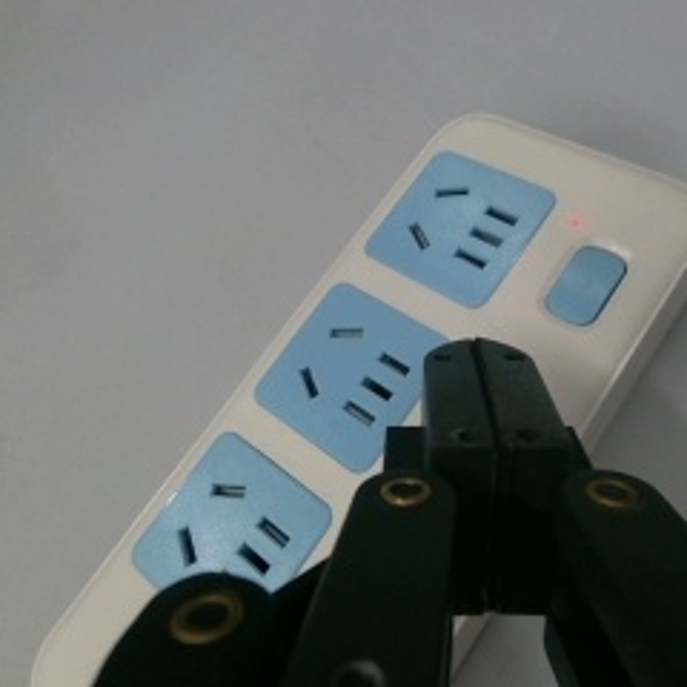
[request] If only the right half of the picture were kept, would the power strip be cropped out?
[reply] No.
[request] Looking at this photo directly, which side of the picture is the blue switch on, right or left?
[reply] Right.
